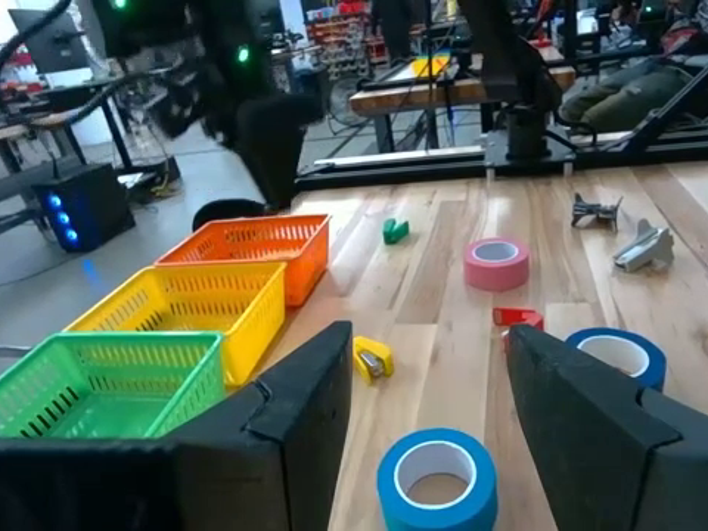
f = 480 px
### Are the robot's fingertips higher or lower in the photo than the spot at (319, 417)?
Higher.

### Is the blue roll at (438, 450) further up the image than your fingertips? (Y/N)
N.

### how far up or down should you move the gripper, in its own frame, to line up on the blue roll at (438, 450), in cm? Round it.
down 13

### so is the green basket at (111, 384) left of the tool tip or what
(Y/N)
Y.

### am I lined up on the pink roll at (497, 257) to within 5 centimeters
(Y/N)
N.

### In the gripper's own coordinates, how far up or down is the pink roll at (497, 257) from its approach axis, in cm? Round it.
down 9

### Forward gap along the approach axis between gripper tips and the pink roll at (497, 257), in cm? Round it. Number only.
34

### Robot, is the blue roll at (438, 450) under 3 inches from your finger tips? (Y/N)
N.

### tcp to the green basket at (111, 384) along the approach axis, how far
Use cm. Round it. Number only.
22

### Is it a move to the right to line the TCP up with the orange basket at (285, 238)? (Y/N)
N.

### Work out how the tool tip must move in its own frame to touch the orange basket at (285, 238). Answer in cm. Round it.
left 13 / down 9 / forward 42

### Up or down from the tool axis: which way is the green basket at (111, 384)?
down

